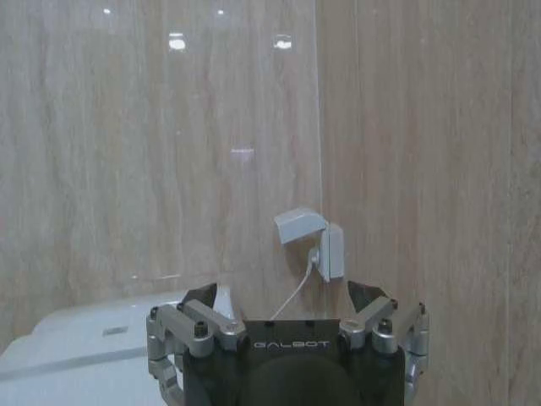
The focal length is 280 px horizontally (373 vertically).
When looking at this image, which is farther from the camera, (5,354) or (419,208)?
(5,354)

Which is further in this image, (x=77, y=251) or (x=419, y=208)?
(x=77, y=251)

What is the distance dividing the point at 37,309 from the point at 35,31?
521mm

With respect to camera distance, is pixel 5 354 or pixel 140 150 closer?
pixel 5 354

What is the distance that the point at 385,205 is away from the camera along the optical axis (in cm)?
47.4

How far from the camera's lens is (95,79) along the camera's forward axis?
68.7 cm

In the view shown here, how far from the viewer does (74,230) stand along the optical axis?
2.284 feet

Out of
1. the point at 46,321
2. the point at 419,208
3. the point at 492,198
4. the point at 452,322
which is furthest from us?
the point at 46,321

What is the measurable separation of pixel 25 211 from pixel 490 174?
934 millimetres

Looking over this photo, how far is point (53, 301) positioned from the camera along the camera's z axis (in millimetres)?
693

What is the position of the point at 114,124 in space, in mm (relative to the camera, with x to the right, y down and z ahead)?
(-407, -158, 698)

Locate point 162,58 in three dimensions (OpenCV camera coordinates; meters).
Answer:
(-0.286, -0.288, 0.706)

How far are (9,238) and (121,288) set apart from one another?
277 mm

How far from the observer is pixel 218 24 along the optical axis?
0.721m

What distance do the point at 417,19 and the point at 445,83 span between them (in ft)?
0.308

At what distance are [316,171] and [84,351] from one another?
606mm

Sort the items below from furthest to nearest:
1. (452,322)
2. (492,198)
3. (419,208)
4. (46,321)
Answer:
(46,321), (419,208), (452,322), (492,198)

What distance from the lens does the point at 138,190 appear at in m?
0.716

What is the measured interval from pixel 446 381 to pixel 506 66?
0.293m

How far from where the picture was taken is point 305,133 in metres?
0.771

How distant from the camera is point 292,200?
77.4cm

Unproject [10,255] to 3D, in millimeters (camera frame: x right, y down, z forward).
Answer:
(-654, 91, 674)

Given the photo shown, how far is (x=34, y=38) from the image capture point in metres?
0.669
